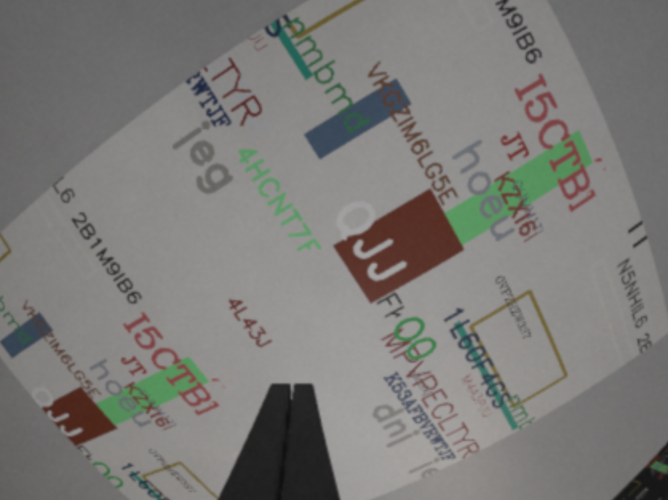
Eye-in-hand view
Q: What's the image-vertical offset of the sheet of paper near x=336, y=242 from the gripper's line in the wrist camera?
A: Up: 2 centimetres
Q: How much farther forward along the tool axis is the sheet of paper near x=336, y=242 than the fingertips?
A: 7 centimetres
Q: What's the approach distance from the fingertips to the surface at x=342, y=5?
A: 7 centimetres
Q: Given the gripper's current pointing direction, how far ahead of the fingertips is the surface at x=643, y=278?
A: 7 centimetres
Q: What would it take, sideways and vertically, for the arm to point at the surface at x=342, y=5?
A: Right: 1 centimetre, up: 11 centimetres
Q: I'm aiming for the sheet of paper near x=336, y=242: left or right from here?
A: Right
